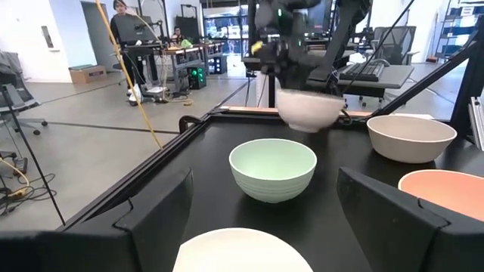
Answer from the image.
Which way, left or right, should the peach-orange bowl at 449,188 be pushed, as seen from the camera, to bring it to the middle of the picture?
Answer: left
Suppose a robot must pull the peach-orange bowl at 449,188, not push it, so it ends up further off-centre in the image. Which side of the peach-orange bowl at 449,188 should the gripper hold, left or right?
Answer: right
